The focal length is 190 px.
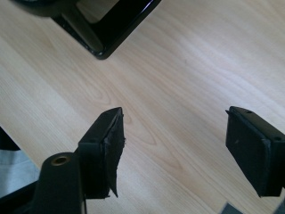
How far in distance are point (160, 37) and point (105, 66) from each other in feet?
0.268

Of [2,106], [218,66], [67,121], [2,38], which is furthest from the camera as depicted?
[2,38]

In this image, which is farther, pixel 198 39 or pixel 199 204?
pixel 198 39

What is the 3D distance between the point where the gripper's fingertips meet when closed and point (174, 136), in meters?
0.119

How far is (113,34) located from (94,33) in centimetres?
3.7

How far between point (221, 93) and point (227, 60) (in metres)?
0.043

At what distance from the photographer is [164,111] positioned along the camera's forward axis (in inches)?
9.15

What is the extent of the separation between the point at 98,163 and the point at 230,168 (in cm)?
18.4

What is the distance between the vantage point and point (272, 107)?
21.0 centimetres

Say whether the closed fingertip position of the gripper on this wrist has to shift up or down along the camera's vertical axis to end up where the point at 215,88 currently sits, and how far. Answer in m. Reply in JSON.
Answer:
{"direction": "up", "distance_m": 0.029}

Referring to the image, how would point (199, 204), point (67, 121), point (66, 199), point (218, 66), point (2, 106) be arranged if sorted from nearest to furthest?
point (66, 199), point (199, 204), point (218, 66), point (67, 121), point (2, 106)

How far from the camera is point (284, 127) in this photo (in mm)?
203

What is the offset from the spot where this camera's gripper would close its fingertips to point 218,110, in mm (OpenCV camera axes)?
(71, -3, 110)

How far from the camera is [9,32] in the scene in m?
0.297

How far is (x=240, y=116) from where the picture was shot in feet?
0.276

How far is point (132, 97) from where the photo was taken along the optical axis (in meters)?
0.243

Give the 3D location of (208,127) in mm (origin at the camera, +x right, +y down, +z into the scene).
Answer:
(76, 24, 219)

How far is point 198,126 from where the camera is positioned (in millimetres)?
222

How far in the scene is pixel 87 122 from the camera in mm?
248

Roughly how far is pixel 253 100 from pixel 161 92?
0.109 meters

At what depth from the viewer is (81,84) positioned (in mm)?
260

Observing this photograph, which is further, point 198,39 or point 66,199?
point 198,39

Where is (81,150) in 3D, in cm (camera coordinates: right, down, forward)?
(-2.1, 1.5, 7.0)

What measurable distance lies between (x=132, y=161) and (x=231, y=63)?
0.169 metres

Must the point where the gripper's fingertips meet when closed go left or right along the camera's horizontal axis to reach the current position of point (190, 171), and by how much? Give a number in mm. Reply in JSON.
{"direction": "right", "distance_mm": 36}

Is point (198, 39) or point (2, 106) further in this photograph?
point (2, 106)

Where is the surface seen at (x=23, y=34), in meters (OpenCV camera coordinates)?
(-0.169, -0.104, 0.292)
